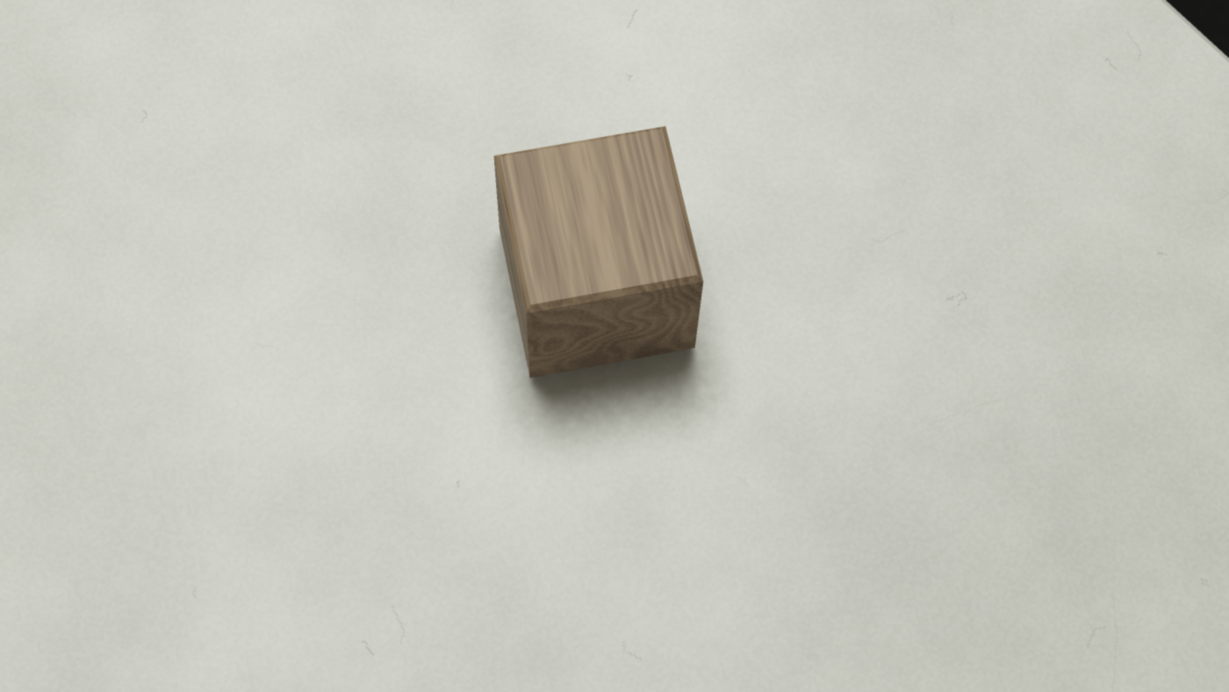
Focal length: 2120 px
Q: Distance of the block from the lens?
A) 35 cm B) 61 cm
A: A) 35 cm
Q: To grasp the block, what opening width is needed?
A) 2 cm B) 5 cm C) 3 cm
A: C) 3 cm
